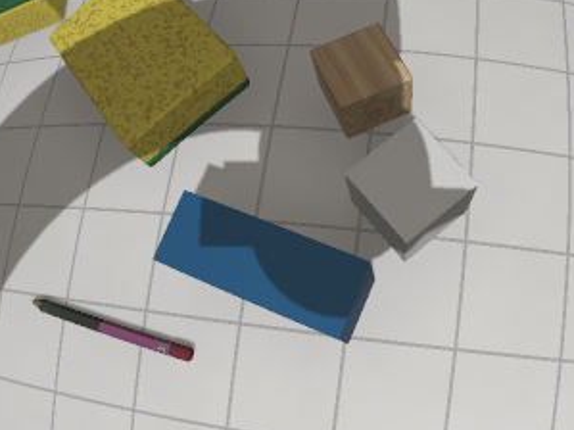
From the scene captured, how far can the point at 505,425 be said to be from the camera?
0.22 meters

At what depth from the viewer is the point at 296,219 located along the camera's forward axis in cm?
26.8

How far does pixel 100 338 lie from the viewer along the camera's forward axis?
0.894 ft

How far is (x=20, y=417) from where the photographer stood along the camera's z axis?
0.27m

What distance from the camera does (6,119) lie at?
0.33 metres

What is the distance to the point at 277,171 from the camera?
0.910 ft

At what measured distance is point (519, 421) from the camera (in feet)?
0.72

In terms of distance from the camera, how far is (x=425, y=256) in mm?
250
